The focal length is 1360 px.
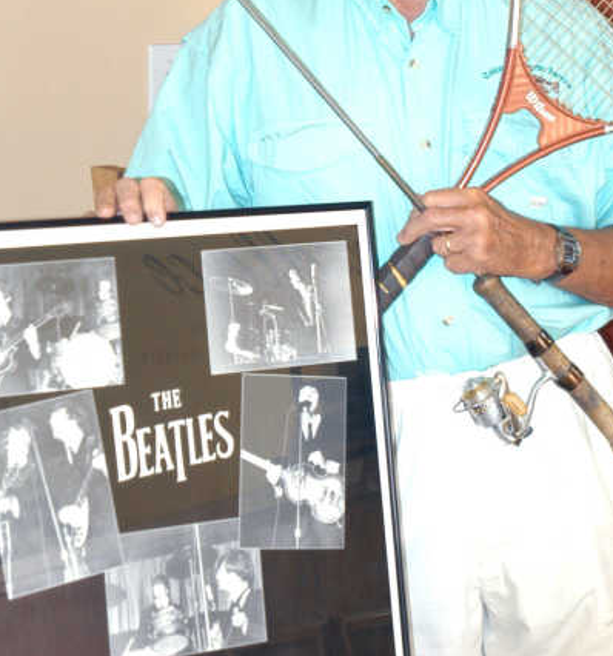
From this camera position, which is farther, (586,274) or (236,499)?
(586,274)

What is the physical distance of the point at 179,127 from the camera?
5.00 feet

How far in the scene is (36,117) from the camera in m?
2.63

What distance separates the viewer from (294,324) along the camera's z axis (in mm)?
1138

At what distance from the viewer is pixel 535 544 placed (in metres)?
1.46

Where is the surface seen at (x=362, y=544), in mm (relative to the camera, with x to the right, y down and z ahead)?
(47, 180, 1140)

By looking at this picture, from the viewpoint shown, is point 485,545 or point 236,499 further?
point 485,545

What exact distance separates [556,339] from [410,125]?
0.29m

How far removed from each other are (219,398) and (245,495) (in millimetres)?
81

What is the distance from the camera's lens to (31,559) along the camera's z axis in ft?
3.37

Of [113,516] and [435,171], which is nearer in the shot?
[113,516]

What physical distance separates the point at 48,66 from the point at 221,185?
48.3 inches

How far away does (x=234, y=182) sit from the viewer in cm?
154

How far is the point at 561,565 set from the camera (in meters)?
1.47

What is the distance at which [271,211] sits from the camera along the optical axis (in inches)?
44.9

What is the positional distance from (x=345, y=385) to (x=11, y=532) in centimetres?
30

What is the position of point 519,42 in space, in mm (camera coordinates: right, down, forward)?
(224, -299, 1418)

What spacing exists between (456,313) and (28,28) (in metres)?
1.46

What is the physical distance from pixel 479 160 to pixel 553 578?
46 centimetres

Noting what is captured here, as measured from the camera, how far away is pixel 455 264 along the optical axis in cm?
134

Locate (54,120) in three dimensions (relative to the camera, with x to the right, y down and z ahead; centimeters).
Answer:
(-49, -40, 265)
